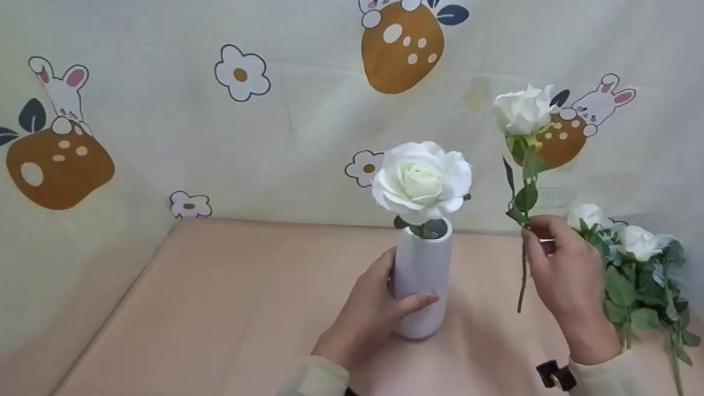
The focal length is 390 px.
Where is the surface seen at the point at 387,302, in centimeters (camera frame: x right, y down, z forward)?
(4.9, 13.9, 52.4)

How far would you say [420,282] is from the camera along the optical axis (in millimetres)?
543

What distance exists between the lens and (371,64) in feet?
1.899

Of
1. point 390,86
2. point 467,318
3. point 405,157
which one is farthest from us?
point 467,318

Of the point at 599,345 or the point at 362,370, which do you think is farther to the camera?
the point at 362,370

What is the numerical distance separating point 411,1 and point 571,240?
0.375 meters

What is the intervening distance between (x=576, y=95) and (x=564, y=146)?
0.334 ft

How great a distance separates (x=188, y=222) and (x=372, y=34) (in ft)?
1.780

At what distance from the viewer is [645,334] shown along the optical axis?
60.3 centimetres

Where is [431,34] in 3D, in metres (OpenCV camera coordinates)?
(0.109, -0.223, 0.515)

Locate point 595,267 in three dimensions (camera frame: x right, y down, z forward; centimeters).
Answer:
(27.7, 7.9, 41.2)

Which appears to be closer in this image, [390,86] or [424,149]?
[424,149]

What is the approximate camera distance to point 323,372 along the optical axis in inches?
18.10

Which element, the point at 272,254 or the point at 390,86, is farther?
the point at 272,254

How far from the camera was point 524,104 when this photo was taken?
15.87 inches

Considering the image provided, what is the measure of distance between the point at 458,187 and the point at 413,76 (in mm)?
258

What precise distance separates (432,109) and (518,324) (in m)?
0.387

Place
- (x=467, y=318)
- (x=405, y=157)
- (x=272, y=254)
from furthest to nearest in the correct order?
(x=272, y=254) → (x=467, y=318) → (x=405, y=157)

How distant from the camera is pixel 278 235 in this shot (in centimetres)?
82.2

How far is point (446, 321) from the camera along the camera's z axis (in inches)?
25.23

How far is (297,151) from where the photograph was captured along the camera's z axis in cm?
72.8

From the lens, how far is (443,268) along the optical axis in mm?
538

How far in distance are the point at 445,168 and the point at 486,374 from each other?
37.7 centimetres
